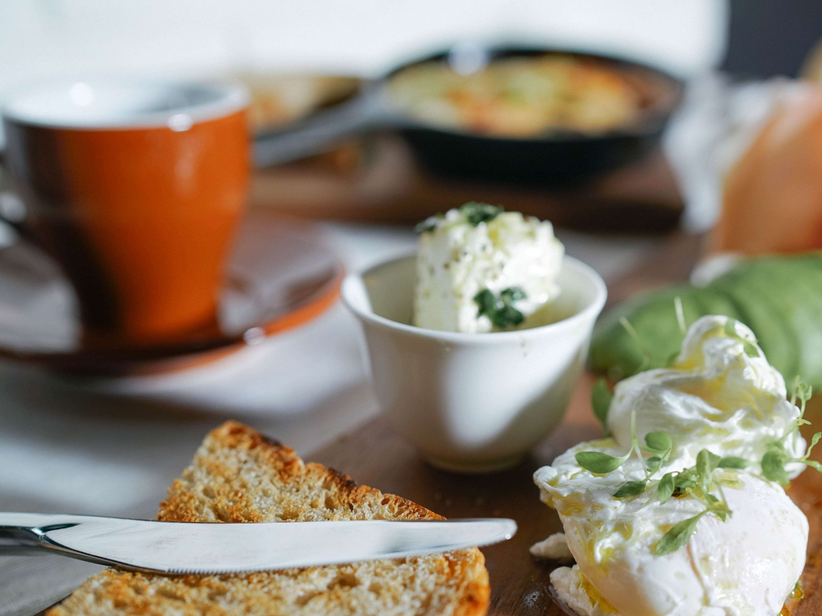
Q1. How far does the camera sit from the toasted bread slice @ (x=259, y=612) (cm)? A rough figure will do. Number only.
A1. 28

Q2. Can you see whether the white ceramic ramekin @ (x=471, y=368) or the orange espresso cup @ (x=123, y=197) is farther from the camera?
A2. orange espresso cup

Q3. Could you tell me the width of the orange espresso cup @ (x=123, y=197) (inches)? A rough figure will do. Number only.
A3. 3

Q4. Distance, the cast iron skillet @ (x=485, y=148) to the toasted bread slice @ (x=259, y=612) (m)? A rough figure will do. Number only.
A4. 0.32

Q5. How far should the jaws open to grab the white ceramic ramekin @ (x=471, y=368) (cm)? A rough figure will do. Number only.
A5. 7

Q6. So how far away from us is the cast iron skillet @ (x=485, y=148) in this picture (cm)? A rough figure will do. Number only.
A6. 55

